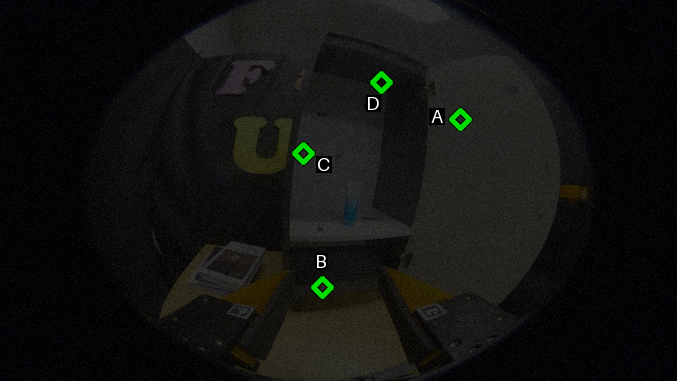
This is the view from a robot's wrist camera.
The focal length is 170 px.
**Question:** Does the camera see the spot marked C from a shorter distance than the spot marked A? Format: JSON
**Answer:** {"estimate": false}

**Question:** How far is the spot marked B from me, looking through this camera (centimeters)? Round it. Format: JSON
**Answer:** {"estimate_cm": 44}

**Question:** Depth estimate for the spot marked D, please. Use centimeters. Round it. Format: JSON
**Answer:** {"estimate_cm": 59}

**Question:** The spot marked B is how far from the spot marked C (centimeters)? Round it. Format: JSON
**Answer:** {"estimate_cm": 55}

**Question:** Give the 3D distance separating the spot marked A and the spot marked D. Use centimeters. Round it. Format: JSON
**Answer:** {"estimate_cm": 46}

